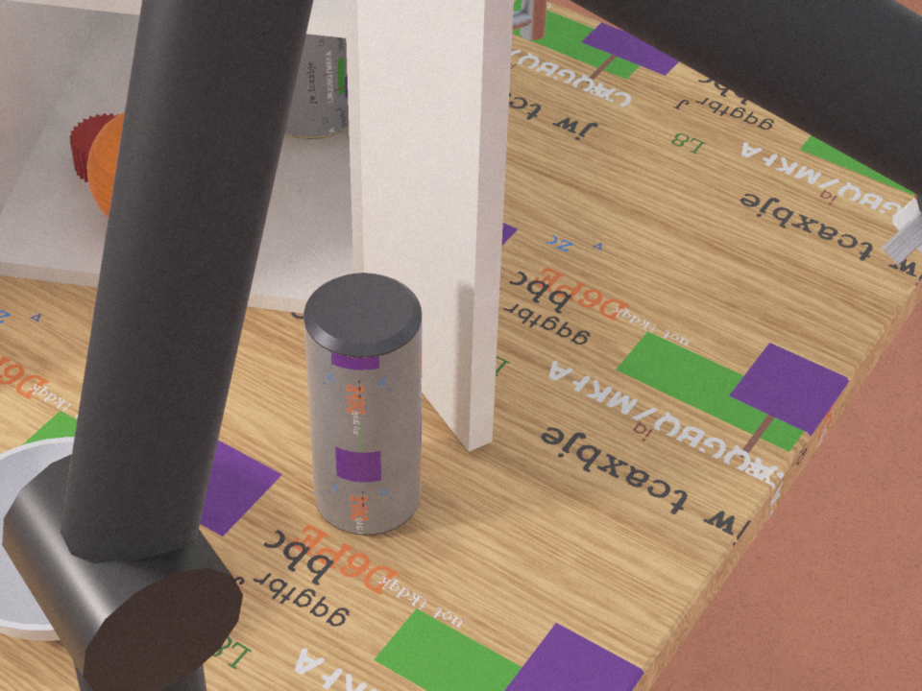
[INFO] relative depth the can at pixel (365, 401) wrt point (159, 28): 31cm
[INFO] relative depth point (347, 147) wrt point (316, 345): 28cm
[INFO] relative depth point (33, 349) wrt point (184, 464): 37cm
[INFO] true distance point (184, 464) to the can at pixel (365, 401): 22cm
